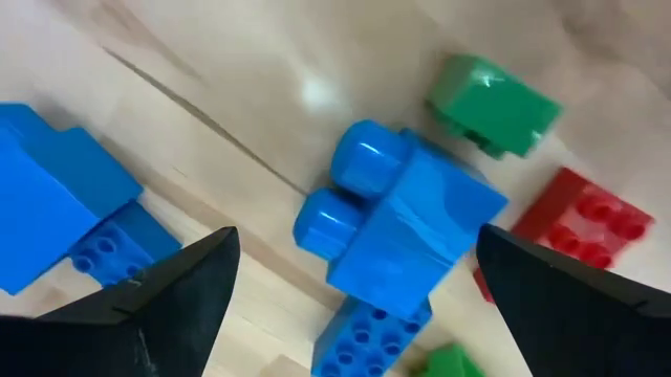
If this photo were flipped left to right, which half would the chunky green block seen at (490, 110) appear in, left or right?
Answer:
left
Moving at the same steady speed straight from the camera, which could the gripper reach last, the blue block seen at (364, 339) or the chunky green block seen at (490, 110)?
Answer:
the blue block
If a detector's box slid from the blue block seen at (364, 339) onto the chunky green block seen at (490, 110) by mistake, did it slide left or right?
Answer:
right
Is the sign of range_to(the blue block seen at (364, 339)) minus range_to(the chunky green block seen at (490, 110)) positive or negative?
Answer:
positive
